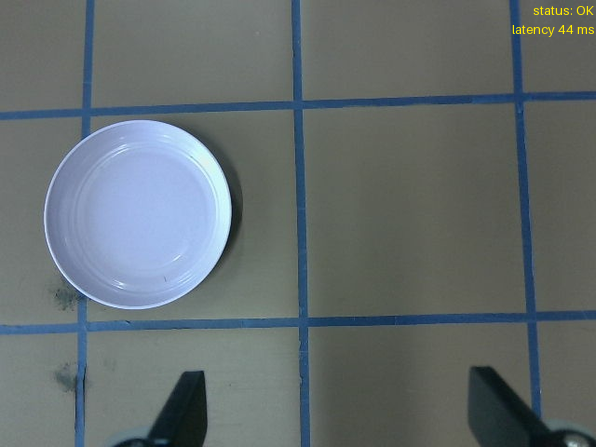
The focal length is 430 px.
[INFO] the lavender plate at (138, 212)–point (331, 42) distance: 28.6 cm
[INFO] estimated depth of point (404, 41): 47.9 cm
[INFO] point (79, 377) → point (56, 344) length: 4.4 cm
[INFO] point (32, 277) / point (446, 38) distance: 52.8 cm
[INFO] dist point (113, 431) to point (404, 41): 52.7 cm
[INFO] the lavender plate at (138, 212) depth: 46.9 cm
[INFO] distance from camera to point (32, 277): 47.0 cm
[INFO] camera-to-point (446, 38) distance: 47.8 cm
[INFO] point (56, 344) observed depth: 46.3 cm
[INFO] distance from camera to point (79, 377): 45.9 cm
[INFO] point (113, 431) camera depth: 45.3 cm
